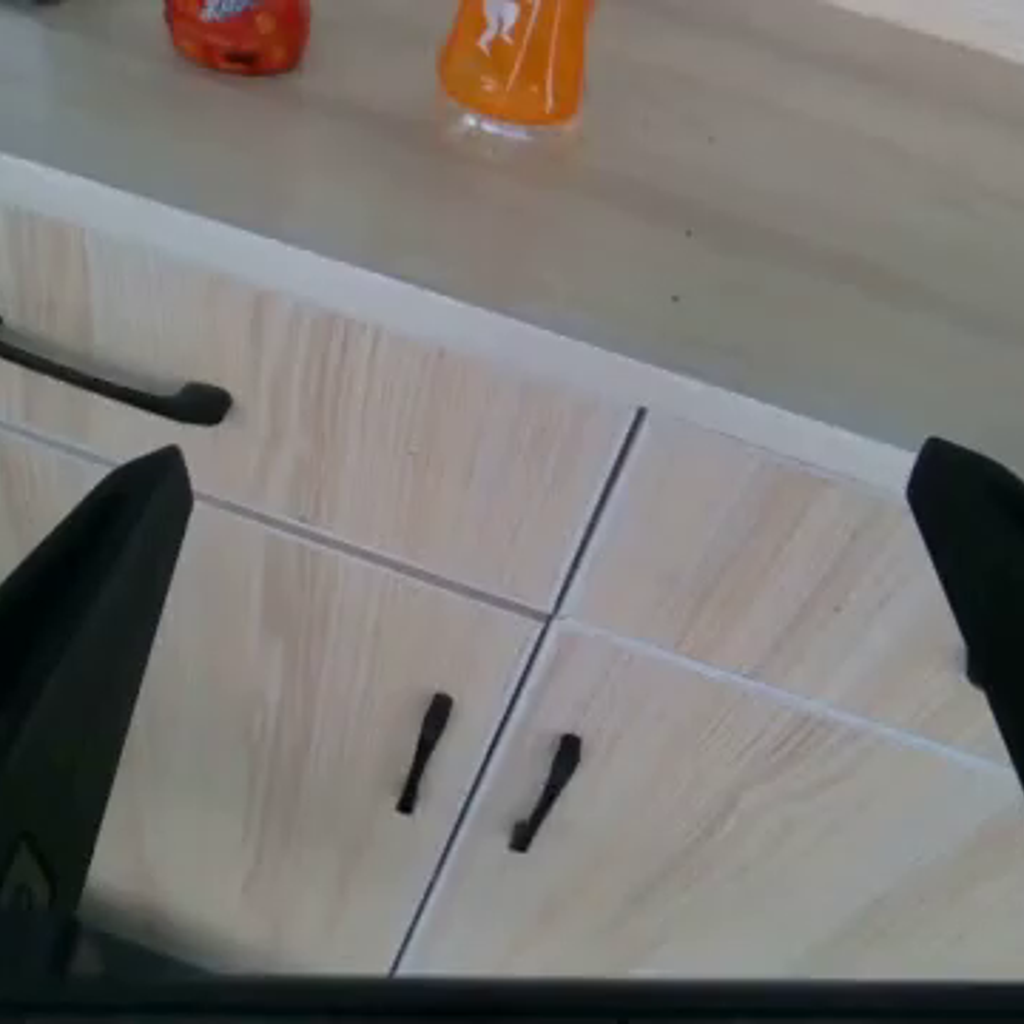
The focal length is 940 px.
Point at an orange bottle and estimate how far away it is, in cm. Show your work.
Pixel: (513, 52)
Opposite edges: (439, 66), (581, 66)
Apparent size = 581 - 439 = 142 px
Actual size ~ 6.0 cm
Depth = focal length * actual size / apparent size = 940 * 6.0 / 142 = 39.7 cm
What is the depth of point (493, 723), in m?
0.540
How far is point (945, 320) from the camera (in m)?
0.399
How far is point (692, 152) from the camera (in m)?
0.447
